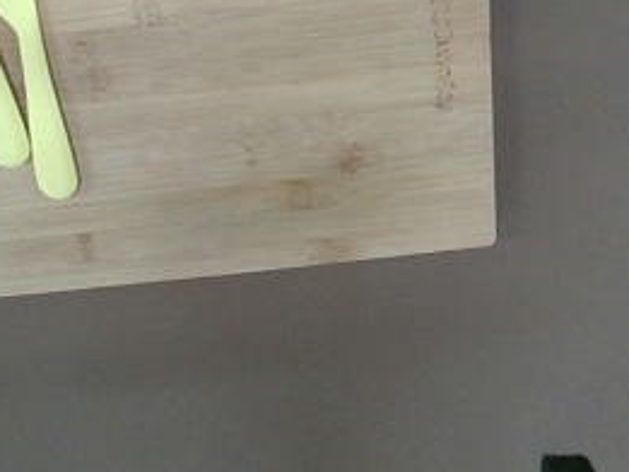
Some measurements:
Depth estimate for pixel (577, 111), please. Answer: 51.8 cm
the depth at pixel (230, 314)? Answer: 56.1 cm
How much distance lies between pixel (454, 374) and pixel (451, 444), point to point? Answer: 5.2 cm
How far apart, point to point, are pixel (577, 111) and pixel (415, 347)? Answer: 17.2 cm
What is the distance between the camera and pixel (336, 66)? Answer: 48.7 cm
